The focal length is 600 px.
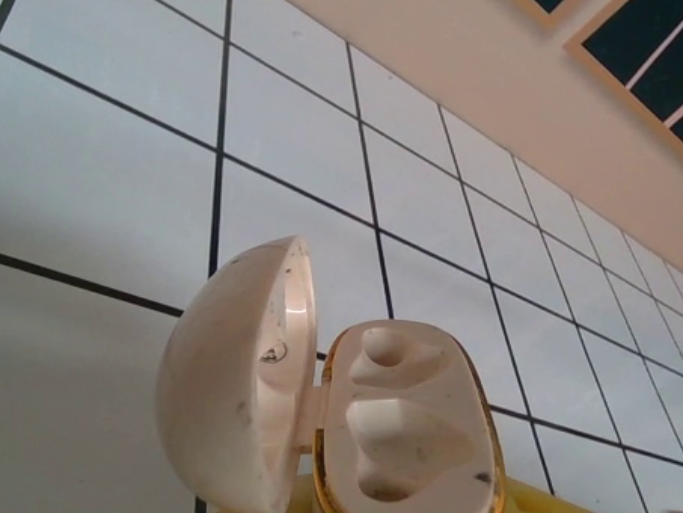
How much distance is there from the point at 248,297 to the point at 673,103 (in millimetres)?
592

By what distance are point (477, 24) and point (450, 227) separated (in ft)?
0.587

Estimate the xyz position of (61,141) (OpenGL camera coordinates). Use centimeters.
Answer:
(-10.9, 4.5, -24.2)

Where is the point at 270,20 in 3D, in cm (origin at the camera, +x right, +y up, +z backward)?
(-4.7, 15.8, -41.6)

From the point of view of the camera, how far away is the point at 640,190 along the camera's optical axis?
629 millimetres

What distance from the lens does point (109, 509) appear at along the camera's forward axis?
0.171 metres

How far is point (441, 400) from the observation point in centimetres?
7.9

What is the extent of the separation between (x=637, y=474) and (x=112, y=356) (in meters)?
0.340

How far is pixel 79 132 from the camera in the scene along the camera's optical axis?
0.250 metres

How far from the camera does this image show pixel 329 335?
27.0 cm

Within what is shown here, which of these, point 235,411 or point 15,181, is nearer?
point 235,411

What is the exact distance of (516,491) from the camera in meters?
0.078

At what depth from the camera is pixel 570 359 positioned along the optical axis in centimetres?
40.8

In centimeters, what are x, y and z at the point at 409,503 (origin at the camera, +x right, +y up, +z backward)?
(0.7, -2.7, -6.2)

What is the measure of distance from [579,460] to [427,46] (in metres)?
0.333

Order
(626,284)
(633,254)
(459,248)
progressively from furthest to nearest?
(633,254) → (626,284) → (459,248)

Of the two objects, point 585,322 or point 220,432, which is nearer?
point 220,432

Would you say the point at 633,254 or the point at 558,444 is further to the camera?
the point at 633,254

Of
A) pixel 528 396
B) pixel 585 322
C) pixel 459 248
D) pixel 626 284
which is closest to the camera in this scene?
pixel 528 396

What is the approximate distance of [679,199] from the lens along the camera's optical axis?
0.645 m

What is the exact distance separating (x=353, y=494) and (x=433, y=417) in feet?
0.057

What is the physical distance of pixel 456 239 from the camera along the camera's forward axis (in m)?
0.402

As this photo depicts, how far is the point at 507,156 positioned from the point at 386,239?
0.265m
